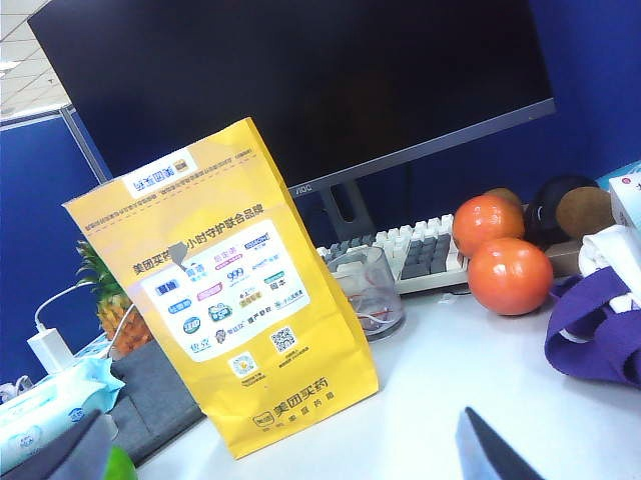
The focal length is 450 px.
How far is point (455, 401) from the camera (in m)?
0.383
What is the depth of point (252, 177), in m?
0.361
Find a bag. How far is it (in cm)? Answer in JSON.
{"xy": [225, 301], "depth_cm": 38.3}
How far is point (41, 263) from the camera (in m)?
0.828
